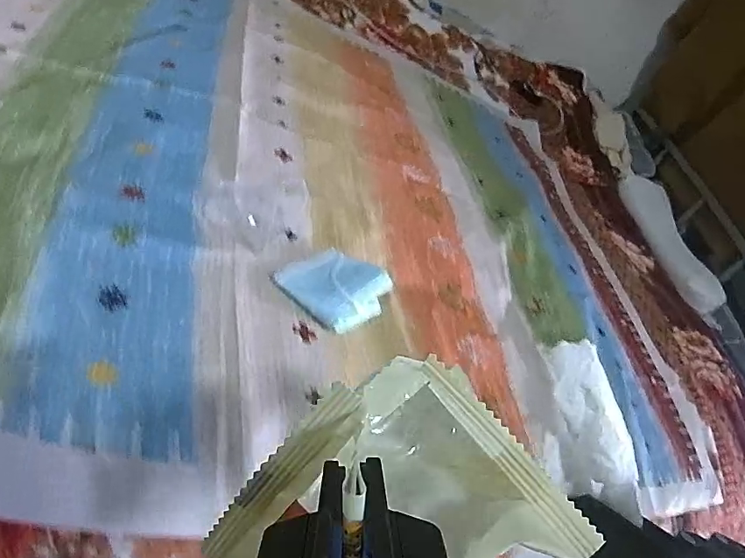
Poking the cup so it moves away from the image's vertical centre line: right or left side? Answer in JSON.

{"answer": "right"}

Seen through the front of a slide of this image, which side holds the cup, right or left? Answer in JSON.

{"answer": "left"}

